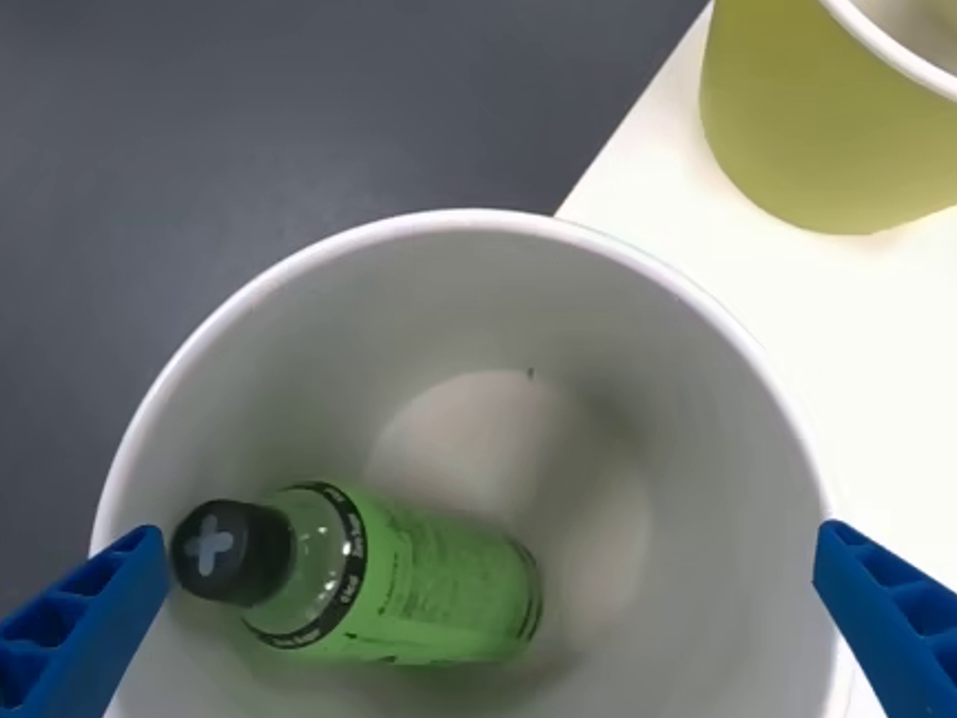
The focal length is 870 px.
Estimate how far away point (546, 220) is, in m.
0.248
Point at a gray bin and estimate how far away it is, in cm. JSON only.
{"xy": [659, 475], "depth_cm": 41.0}
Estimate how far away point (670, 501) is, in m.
0.399
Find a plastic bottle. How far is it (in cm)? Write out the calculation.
Pixel: (377, 575)
Opposite edges: (350, 661), (360, 493)
Span in pixels = sqrt((360 - 350)**2 + (661 - 493)**2) = 168 px
Actual span ~ 5.3 cm
Depth = focal length * actual span / span in pixels = 870 * 5.3 / 168 = 27.4 cm
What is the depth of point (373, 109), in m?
1.269
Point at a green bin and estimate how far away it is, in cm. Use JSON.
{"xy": [845, 122], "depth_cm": 31.7}
